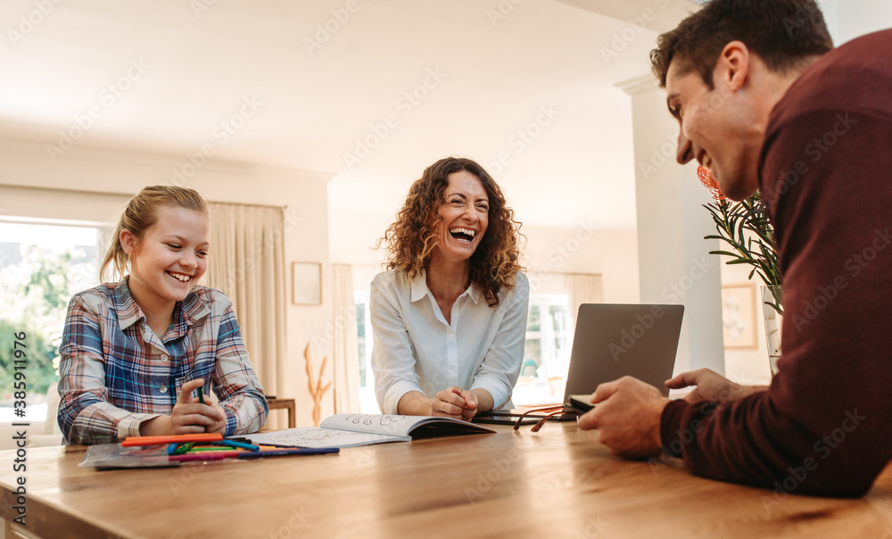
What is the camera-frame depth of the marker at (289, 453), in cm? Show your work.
Opposite edges: (237, 455), (339, 449)
Real size across the view ≈ 15.4 cm
Size in pixels = √((339 − 237)² + (455 − 449)²) = 102 px
Focal length ≈ 700 px
Distance = focal length × real size / size in pixels = 700 × 15.4 / 102 = 105.7 cm
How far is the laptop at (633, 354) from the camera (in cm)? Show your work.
Opposite edges: (571, 353), (676, 353)
Real size across the view ≈ 23.6 cm
Size in pixels = 676 − 571 = 105 px
Distance = focal length × real size / size in pixels = 700 × 23.6 / 105 = 157.3 cm
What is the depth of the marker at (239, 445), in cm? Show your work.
Opposite edges: (213, 442), (259, 450)
Real size across the view ≈ 7.3 cm
Size in pixels = √((259 − 213)² + (450 − 442)²) = 47 px
Distance = focal length × real size / size in pixels = 700 × 7.3 / 47 = 108.7 cm
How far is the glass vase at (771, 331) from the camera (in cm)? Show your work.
Opposite edges: (766, 285), (771, 378)
Real size across the view ≈ 21.9 cm
Size in pixels = √((771 − 766)² + (378 − 285)²) = 93 px
Distance = focal length × real size / size in pixels = 700 × 21.9 / 93 = 164.8 cm
